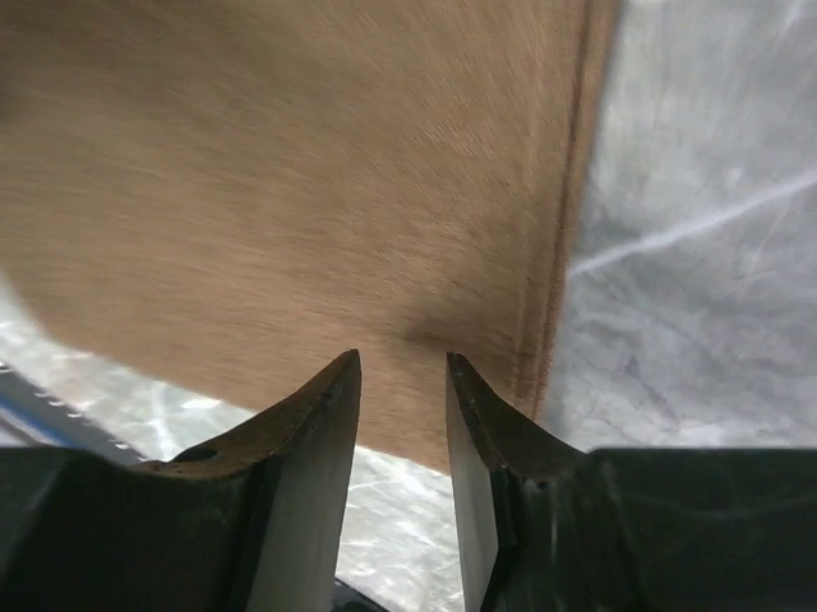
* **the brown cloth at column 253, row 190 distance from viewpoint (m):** 0.151
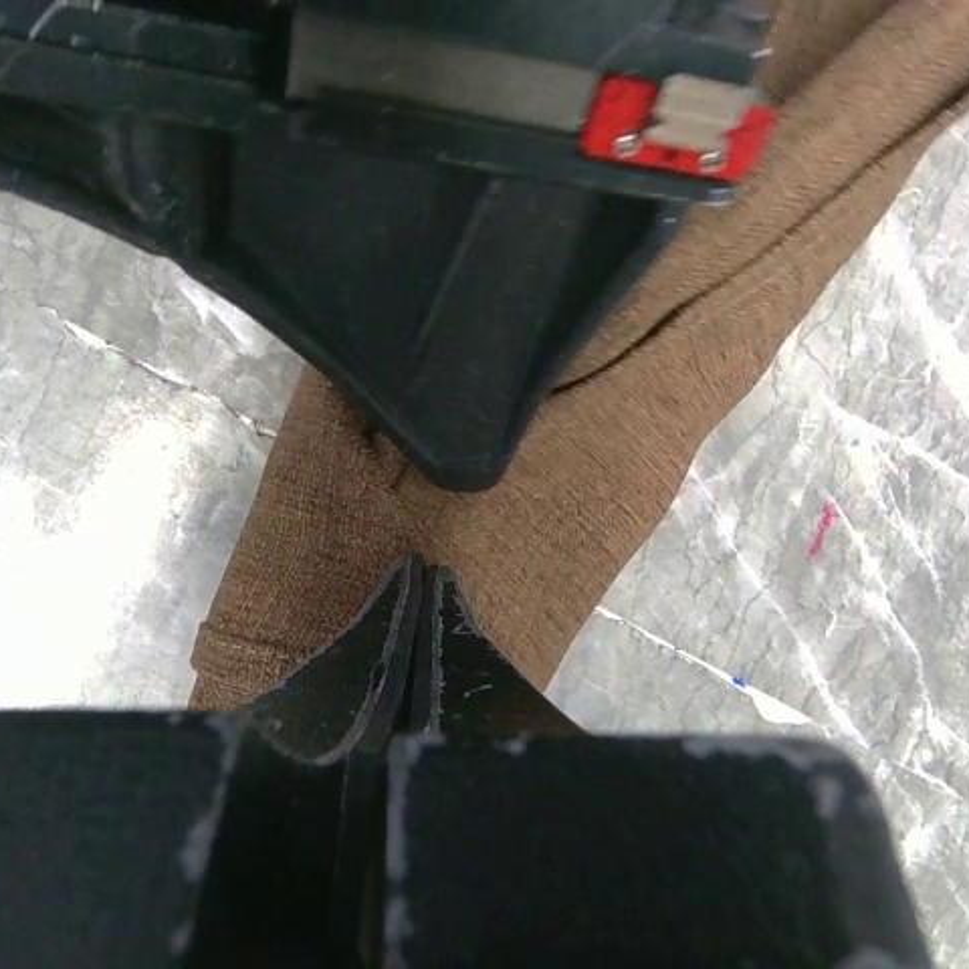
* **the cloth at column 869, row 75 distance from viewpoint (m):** 0.173
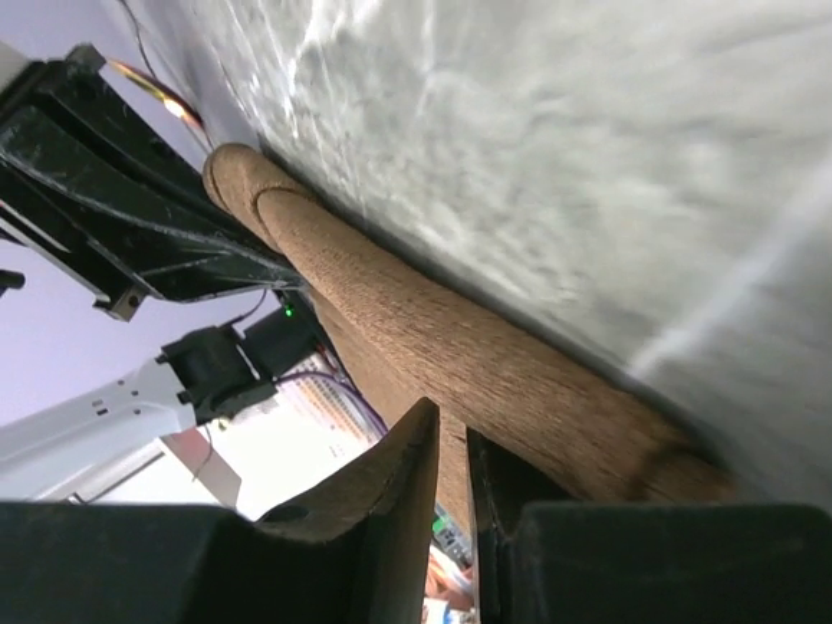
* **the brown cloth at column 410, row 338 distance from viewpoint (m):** 0.118
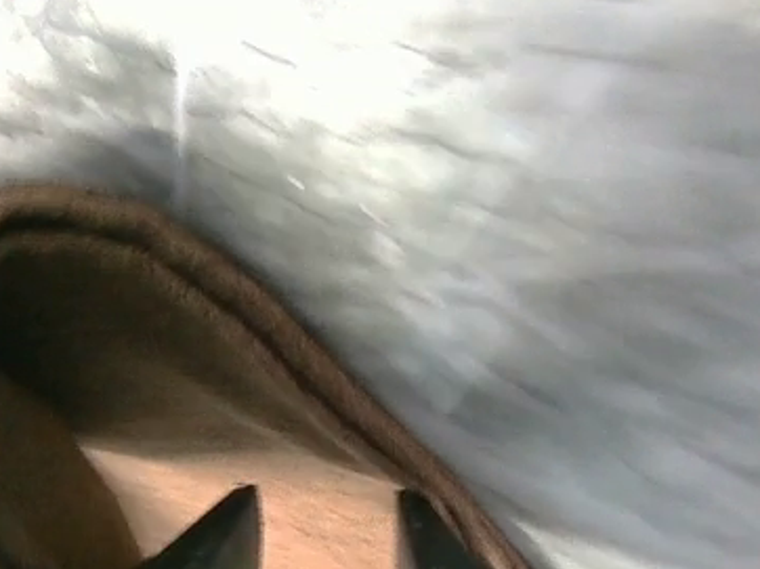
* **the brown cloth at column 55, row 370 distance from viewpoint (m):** 0.155
